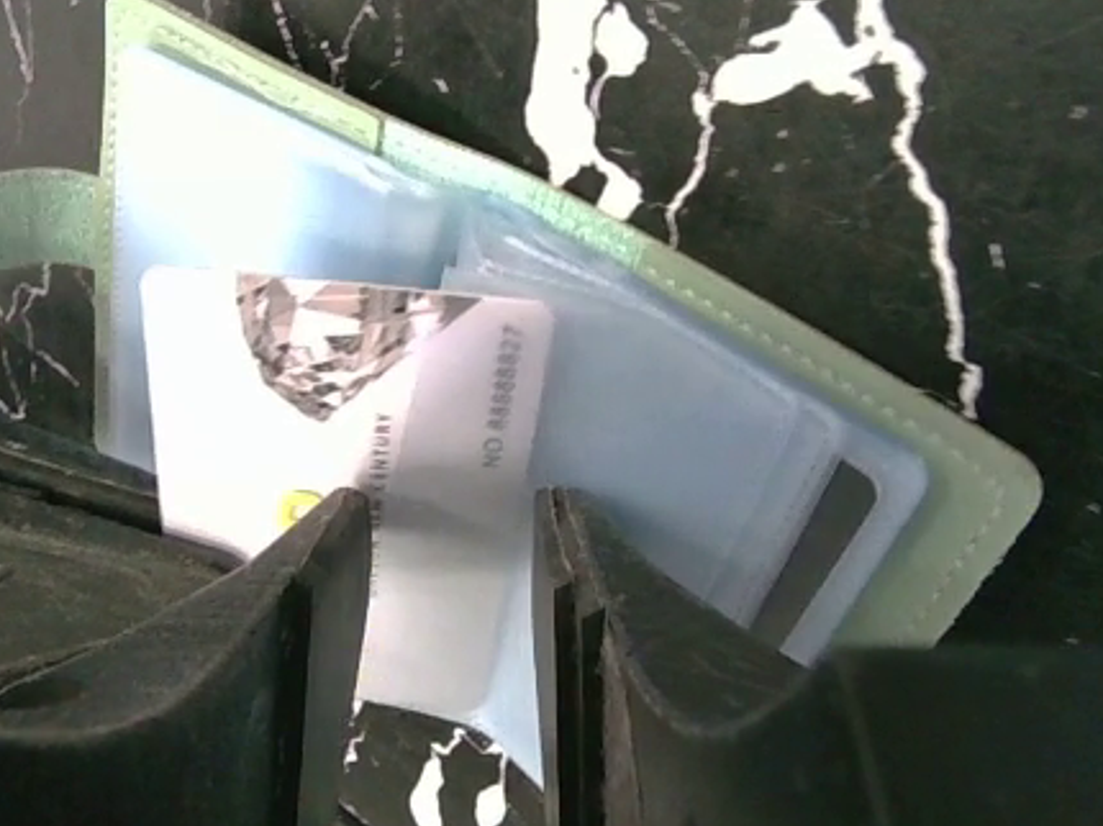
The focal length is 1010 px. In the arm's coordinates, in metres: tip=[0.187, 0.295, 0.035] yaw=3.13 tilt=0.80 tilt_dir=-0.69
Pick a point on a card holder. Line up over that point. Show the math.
Card holder: pixel (696, 411)
Going straight down, the gripper lands at: (464, 496)
Gap right in the image ≈ 0.031 m
Gap up in the image ≈ 0.020 m
Image right, in the arm's axes = (cos(yaw), sin(yaw)) = (cos(3.13), sin(3.13)) = (-1.000, 0.012)
Image up, in the arm's axes = (-sin(yaw), cos(yaw)) = (-0.012, -1.000)
Move = gap right × image right + gap up × image up = 0.031 × (-1.000, 0.012) + 0.020 × (-0.012, -1.000) = (-0.031, -0.020) m
Target = tip + move = (0.187, 0.295) + (-0.031, -0.020) = (0.156, 0.275) m
Distance to move = √((-0.031)² + (-0.020)²) = 0.037 m
Lined up already (within 0.02 m)? 0.037 ≥ 0.02, so no
